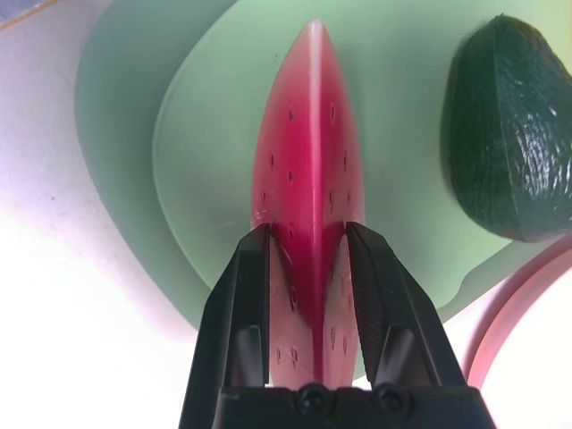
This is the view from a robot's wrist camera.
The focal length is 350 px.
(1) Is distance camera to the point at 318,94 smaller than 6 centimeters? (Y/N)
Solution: N.
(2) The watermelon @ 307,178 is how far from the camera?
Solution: 10.8 centimeters.
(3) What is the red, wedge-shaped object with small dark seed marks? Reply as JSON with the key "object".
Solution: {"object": "watermelon slice"}
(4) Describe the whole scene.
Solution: A black two-fingered gripper reaches in from the bottom of the view, around a red fruit slice above a pale green plate. A shiny dark green item is at the right, and part of a pink-rimmed round object shows at the lower right. Everything is on a light surface, which is very brightly lit at the lower left.
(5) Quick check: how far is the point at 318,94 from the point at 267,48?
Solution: 4.5 centimeters.
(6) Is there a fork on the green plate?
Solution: No, no fork is visible.
